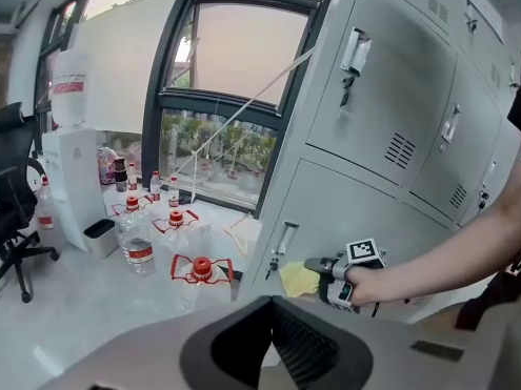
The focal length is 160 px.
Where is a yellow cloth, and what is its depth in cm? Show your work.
Pixel: (300, 281)
Edges: (296, 262), (304, 292)
Size in pixels = sqrt((304 - 296)^2 + (292 - 262)^2) = 31 px
Physical size ≈ 8.3 cm
Depth = focal length * physical size / size in pixels = 160 * 8.3 / 31 = 42.8 cm
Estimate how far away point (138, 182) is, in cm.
109.5
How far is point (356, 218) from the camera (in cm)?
36.1
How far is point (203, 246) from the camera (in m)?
0.896
